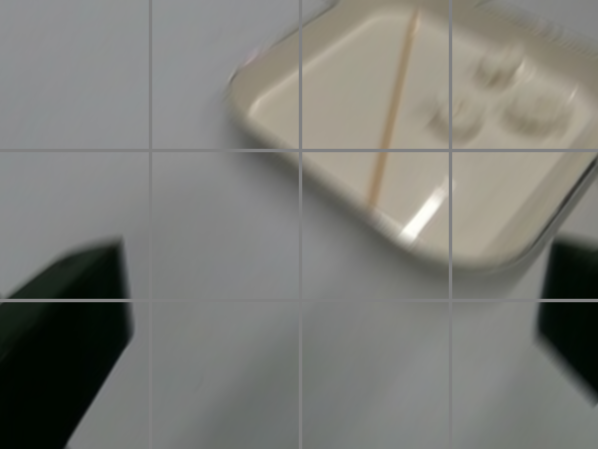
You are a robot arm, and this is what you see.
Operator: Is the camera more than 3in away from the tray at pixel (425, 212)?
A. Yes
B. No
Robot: A
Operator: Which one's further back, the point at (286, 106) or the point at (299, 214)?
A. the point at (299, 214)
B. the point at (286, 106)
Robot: B
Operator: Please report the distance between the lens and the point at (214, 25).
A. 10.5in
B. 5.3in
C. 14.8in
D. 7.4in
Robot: A
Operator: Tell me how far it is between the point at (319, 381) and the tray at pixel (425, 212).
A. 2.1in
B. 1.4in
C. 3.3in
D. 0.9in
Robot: C
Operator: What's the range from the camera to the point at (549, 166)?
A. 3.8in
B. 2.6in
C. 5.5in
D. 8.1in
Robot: D
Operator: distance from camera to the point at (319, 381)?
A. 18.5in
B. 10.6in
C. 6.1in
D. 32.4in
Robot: C
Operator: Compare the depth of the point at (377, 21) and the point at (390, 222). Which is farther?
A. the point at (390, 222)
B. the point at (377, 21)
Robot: B
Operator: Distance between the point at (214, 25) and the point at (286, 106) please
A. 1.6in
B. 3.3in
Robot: B
